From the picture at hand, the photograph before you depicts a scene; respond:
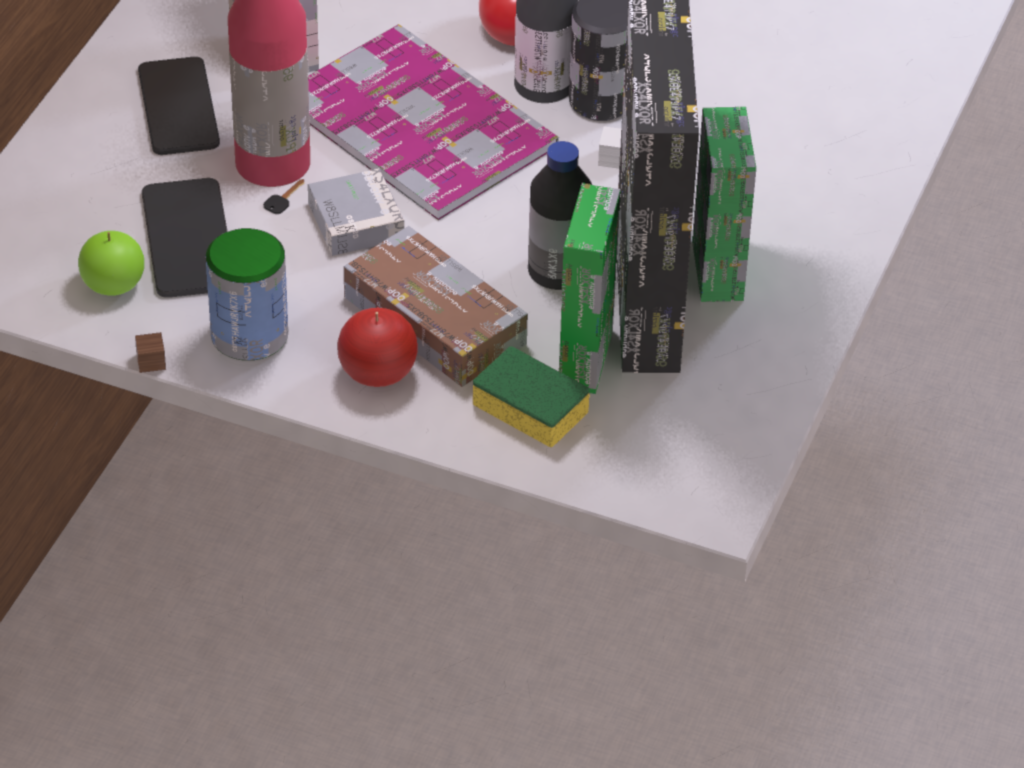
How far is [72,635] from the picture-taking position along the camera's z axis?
12.887 feet

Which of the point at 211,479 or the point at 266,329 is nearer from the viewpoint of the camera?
the point at 266,329

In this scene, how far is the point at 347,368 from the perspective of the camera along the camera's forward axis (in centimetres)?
307.6

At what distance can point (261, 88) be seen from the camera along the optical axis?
3.21 metres

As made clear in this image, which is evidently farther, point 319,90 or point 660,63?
point 319,90

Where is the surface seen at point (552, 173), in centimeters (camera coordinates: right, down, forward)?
(3.8, -19.9, 312.1)

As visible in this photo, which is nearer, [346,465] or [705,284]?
[705,284]

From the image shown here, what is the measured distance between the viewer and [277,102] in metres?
3.22

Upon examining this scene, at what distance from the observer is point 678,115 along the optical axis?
292.9 centimetres

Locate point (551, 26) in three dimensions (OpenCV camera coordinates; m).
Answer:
(0.040, -0.360, 3.326)

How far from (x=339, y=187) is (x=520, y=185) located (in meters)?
0.18

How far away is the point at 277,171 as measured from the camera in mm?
3286

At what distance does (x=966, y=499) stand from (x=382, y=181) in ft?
3.76

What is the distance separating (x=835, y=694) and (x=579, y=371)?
0.94m

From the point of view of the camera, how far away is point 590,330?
3.04m

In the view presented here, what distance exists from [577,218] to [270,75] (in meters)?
0.38

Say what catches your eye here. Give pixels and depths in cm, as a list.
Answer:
- can (598, 58): 331.6 cm
- cube (150, 352): 309.6 cm

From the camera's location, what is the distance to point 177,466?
4125 millimetres
